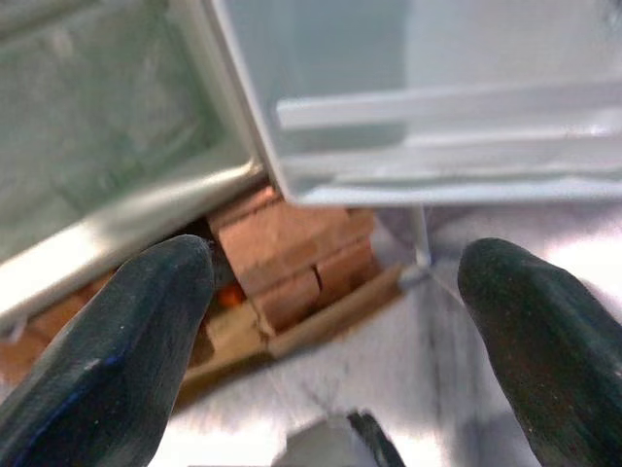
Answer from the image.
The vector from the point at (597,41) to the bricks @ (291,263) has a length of 41.2 centimeters.
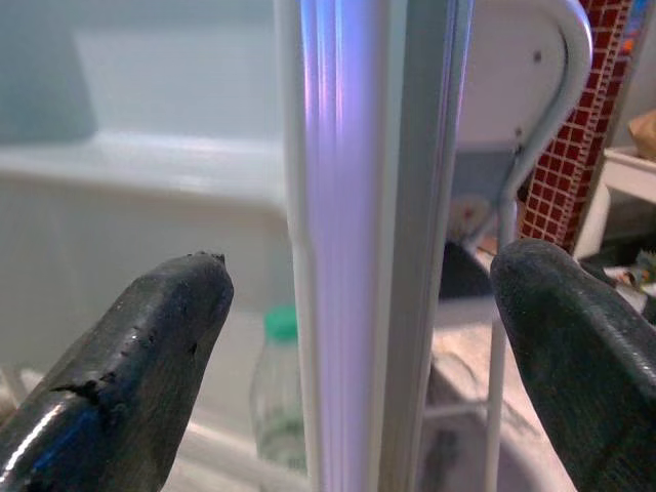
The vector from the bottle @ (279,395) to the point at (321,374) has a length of 9.9 centimeters.
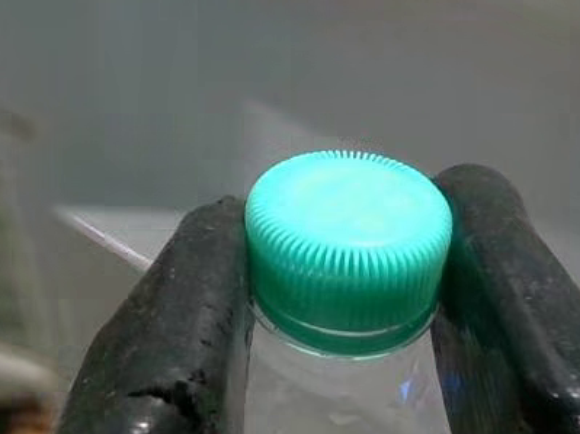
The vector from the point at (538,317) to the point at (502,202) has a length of 2.3 centimeters.
